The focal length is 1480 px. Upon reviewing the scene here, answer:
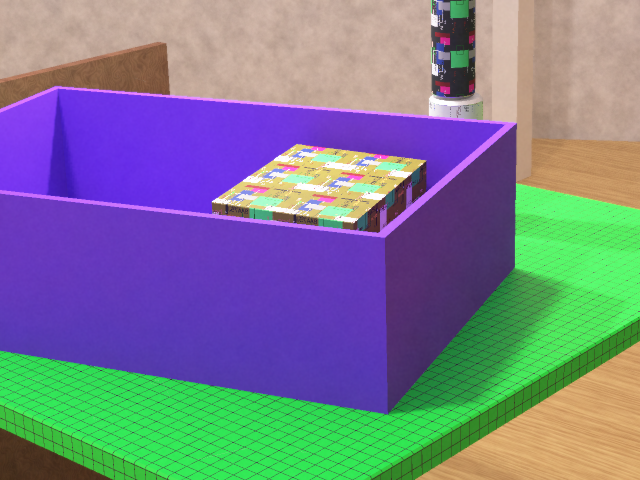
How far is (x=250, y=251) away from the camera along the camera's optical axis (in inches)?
53.00

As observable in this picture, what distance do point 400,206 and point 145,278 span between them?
325mm

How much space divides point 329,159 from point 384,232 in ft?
1.232

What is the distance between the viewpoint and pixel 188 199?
1824 mm

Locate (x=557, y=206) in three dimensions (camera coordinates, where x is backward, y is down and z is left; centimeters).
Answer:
(-189.0, -4.3, -30.3)

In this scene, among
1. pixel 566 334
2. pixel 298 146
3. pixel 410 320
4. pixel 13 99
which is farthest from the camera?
pixel 13 99

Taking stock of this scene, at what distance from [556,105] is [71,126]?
336.2cm

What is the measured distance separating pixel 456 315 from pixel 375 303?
0.212 metres

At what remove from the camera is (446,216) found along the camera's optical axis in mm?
1437

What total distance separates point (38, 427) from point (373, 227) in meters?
0.401

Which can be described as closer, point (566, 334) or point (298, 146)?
point (566, 334)

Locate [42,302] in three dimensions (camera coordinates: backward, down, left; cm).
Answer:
(-146.4, 6.2, 27.5)

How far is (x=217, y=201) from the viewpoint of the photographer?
1.536 meters

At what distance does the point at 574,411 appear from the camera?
309.3cm

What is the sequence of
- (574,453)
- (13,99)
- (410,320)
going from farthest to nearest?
1. (574,453)
2. (13,99)
3. (410,320)

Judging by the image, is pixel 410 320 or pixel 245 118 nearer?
pixel 410 320

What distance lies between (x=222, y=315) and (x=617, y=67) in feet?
12.344

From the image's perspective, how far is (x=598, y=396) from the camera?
3157 mm

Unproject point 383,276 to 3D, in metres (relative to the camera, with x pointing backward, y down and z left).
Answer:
(-1.299, 0.032, -0.056)

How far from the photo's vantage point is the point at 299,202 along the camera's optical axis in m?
1.531

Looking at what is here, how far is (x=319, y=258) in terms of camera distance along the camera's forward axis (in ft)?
4.328

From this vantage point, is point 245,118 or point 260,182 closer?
point 260,182

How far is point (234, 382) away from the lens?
1400 millimetres
